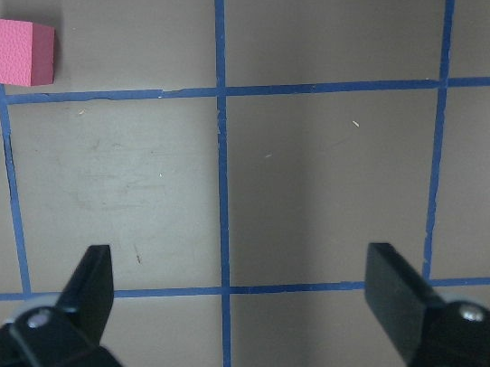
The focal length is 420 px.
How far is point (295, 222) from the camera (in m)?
0.491
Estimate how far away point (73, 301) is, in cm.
10.8
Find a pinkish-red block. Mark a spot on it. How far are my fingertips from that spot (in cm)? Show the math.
Where the fingertips would meet: pixel (238, 251), depth ≈ 15.9 cm
Pinkish-red block: pixel (11, 52), depth ≈ 39.1 cm
Forward = object depth - fingertip depth = 39.1 - 15.9 = 23.2 cm
Right of the fingertips ≈ -19.4 cm
Down from the fingertips ≈ -12.7 cm
Distance = sqrt(forward^2 + right^2 + down^2) = sqrt(23.2^2 + (-19.4)^2 + (-12.7)^2) = 32.8 cm
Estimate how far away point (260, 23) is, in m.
0.444
